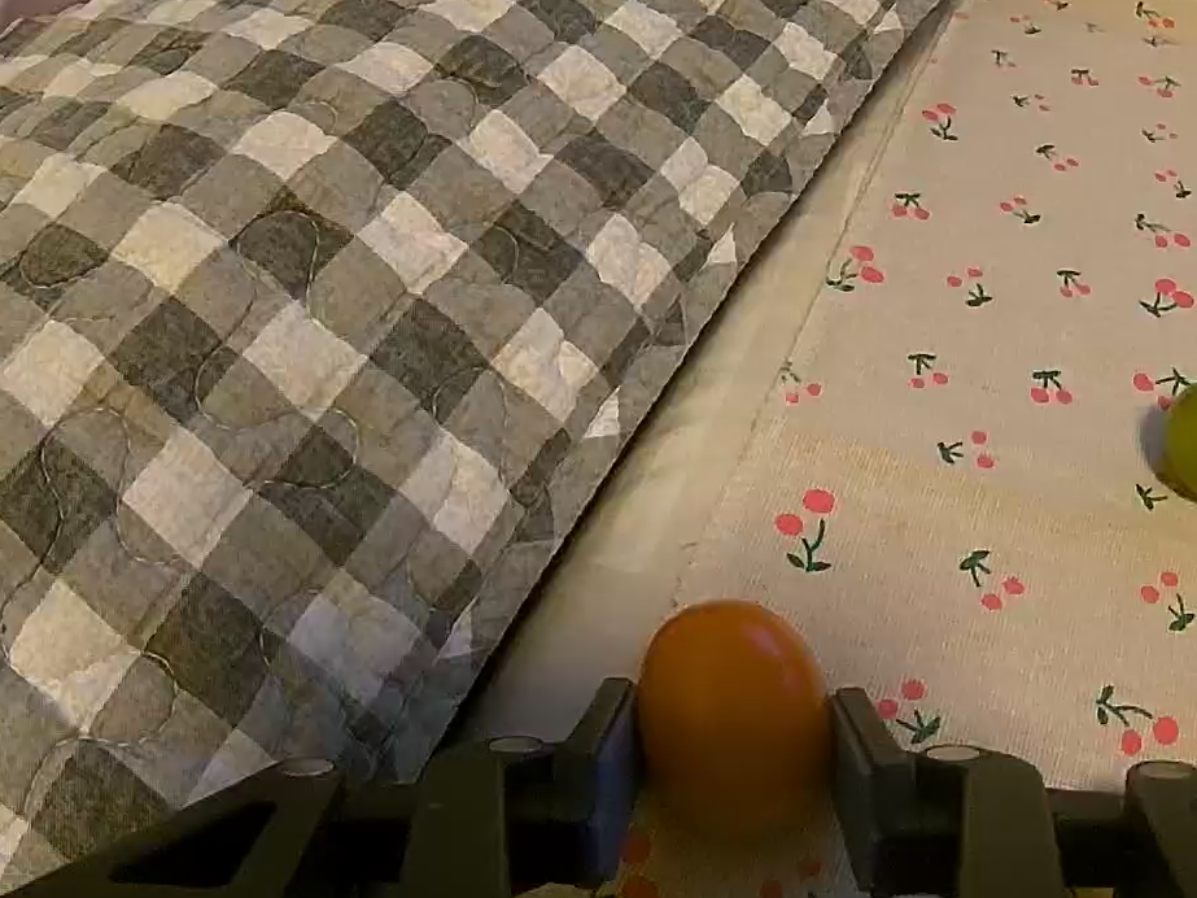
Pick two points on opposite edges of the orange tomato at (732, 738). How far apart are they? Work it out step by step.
True size ≈ 3.7 cm
Opposite edges: (732, 600), (732, 841)
Size in the image = 841 − 600 = 241 px
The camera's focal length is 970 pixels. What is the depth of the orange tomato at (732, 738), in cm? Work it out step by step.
Depth = focal length × true size / size in the image = 970 × 3.7 / 241 = 14.9 cm
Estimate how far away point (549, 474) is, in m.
0.169
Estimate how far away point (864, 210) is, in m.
0.250
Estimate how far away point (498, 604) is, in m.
0.159
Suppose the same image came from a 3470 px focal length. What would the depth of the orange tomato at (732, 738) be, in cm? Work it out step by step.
Depth = focal length × true size / size in the image = 3470 × 3.7 / 241 = 53.3 cm
